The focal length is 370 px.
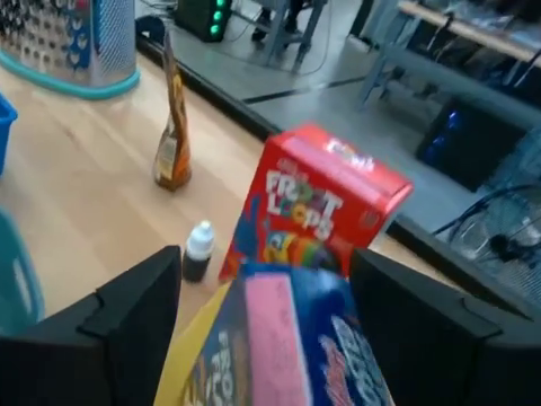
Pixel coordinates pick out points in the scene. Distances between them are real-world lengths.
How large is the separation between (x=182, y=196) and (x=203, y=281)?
0.09 m

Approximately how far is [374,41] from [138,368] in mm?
4719

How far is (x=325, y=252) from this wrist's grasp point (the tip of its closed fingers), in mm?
93

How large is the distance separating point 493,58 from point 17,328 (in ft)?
10.05

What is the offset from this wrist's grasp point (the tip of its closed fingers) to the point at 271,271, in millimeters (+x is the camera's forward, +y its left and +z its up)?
(1, 0, -3)

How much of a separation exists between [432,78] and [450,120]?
35.0 centimetres

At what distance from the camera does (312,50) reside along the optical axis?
386.1 cm

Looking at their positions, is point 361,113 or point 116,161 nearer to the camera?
point 116,161

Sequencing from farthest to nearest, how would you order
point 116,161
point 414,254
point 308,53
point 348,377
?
point 308,53, point 414,254, point 116,161, point 348,377

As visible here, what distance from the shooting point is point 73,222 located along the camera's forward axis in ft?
0.85

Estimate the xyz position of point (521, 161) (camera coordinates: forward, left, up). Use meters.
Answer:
(2.691, -1.722, 0.285)

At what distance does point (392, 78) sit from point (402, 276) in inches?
128.75

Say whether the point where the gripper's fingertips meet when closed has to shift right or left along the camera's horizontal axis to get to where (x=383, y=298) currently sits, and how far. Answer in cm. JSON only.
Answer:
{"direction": "right", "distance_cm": 2.7}

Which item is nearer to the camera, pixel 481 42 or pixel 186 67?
pixel 186 67

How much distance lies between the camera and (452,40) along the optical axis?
265.0 centimetres

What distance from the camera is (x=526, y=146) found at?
2478mm

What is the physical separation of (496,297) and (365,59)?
424.4cm

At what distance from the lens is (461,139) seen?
2.54 meters

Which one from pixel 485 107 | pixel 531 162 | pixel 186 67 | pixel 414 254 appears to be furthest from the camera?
pixel 531 162

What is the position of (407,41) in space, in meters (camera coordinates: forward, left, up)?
(2.772, -0.994, 1.185)

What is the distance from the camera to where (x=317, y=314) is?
0.10m

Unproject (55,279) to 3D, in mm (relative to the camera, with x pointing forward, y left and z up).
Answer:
(220, 136, -48)

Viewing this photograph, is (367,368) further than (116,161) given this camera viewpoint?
No

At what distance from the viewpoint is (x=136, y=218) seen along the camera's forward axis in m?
0.28

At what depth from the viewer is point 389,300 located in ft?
0.28

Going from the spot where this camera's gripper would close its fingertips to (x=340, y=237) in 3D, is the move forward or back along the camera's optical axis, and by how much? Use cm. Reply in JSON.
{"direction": "forward", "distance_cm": 7.9}

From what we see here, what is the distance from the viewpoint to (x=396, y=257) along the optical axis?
0.35 m
